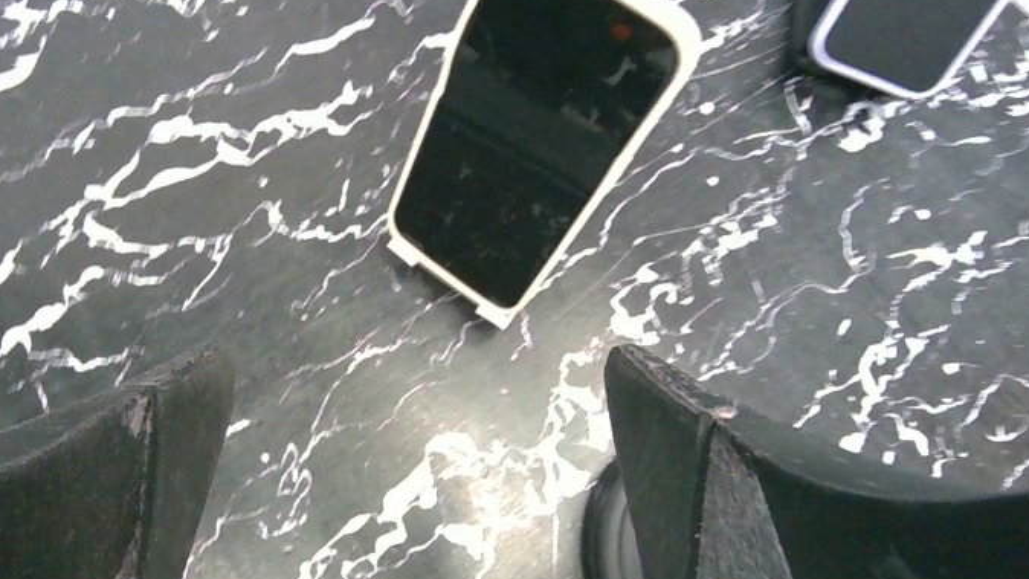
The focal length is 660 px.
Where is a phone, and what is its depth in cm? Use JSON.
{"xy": [573, 46], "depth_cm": 21.5}
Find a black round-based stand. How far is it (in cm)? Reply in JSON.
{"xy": [609, 550], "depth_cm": 27.9}
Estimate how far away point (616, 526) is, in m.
0.281
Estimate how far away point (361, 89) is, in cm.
36.5
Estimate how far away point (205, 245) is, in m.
0.323
